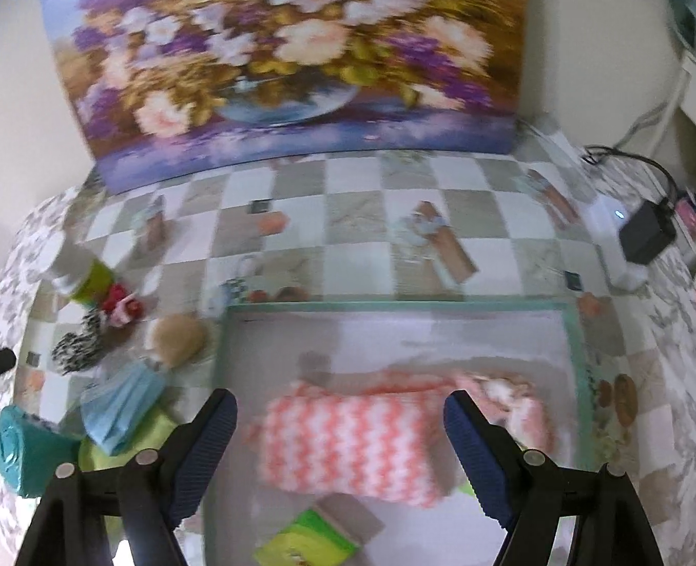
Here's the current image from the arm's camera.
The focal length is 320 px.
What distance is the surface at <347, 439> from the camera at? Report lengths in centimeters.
17.2
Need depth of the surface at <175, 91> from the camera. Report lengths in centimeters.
28.6
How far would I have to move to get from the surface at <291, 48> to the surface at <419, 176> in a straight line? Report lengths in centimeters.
20.4
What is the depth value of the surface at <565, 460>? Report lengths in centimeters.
18.2
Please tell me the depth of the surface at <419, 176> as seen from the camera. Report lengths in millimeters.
333
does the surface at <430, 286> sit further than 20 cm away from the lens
yep
